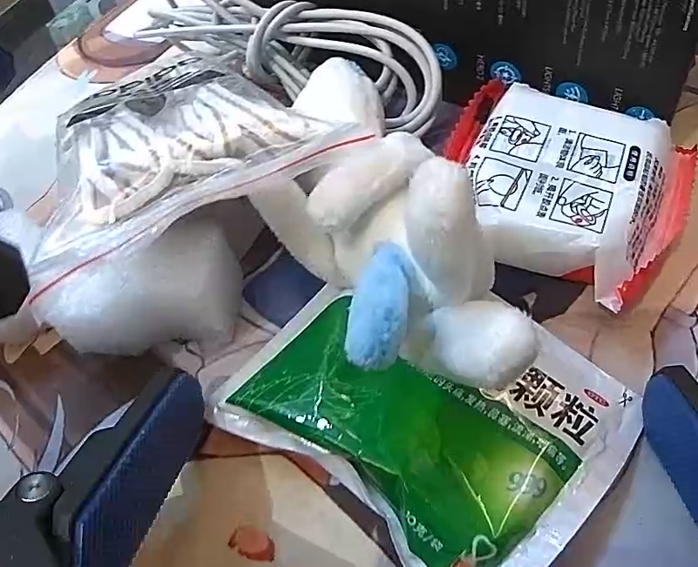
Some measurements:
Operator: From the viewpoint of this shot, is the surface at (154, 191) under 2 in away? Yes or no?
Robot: no
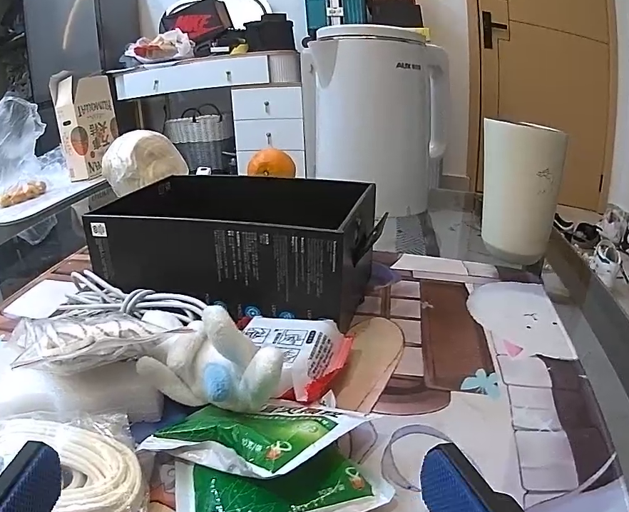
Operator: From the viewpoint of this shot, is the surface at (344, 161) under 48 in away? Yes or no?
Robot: yes
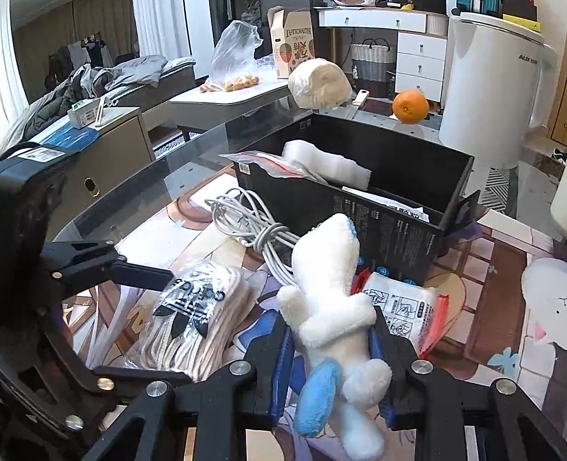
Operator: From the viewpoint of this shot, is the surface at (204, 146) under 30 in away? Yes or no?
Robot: yes
